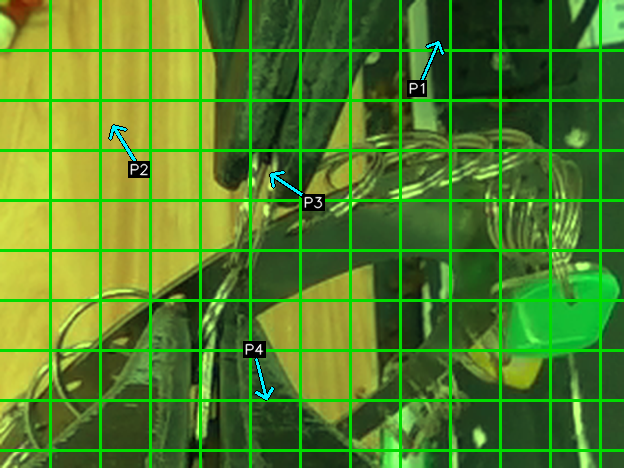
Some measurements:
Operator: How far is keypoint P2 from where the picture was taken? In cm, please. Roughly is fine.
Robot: 51 cm
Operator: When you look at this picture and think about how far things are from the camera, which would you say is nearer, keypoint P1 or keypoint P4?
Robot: keypoint P4
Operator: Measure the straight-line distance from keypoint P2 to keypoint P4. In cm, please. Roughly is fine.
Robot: 42 cm
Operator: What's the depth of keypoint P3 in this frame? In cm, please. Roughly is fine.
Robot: 14 cm
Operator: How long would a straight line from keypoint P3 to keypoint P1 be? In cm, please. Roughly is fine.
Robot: 37 cm
